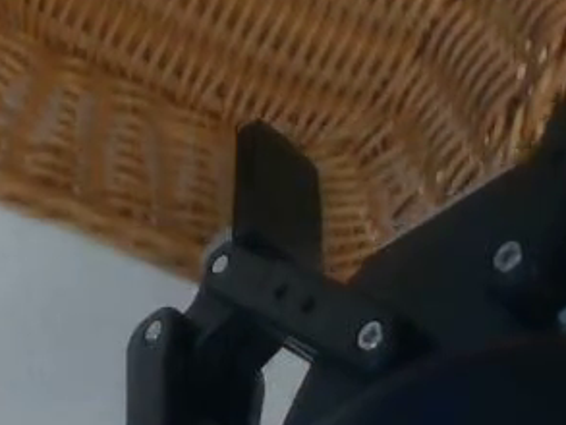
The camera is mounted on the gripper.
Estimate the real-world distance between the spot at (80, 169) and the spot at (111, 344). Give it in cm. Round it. Roughly 13 cm.
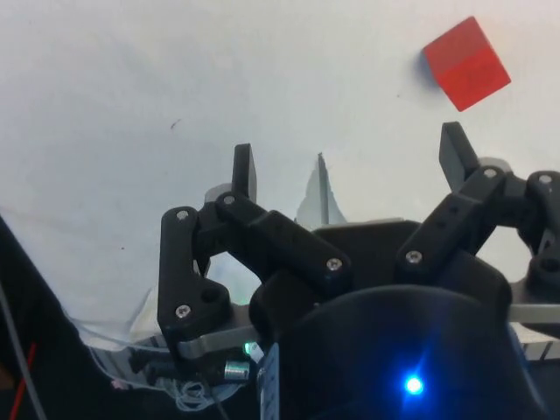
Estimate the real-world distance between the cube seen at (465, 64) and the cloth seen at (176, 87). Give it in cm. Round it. Roughly 26 cm.
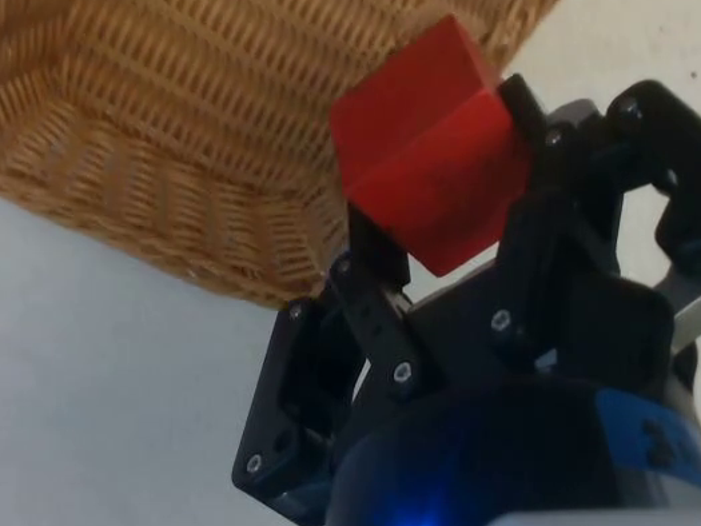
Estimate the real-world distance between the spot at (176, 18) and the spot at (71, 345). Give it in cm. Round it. Roughly 20 cm.
